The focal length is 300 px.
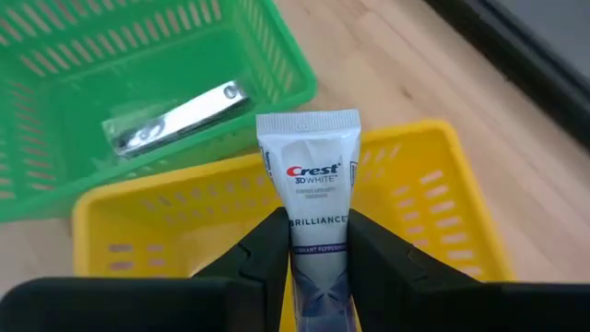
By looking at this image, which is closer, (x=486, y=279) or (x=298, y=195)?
(x=298, y=195)

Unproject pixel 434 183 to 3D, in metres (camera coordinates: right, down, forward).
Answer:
(0.065, 0.007, 0.135)

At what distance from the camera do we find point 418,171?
0.465 ft

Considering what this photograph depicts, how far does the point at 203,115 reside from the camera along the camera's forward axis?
167 millimetres

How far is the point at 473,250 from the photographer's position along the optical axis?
0.124 m

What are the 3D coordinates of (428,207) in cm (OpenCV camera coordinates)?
(6.5, 1.9, 14.2)

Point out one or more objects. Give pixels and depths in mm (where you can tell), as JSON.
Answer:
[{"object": "green plastic mesh basket", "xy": [83, 55]}, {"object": "small white Crest toothpaste tube", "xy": [309, 193], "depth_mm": 96}, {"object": "yellow plastic mesh basket", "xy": [433, 184]}]

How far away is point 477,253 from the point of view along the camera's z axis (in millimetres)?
123

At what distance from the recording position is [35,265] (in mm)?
156

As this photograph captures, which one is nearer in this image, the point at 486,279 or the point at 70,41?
the point at 486,279

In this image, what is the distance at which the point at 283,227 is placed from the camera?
0.087 metres

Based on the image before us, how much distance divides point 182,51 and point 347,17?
0.115 meters

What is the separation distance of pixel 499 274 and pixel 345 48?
15.7 centimetres

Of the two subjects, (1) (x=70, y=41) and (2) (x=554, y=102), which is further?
(2) (x=554, y=102)

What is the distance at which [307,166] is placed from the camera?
98 millimetres

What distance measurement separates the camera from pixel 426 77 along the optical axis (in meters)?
0.199

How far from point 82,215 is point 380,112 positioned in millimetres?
164

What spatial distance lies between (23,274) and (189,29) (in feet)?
0.545
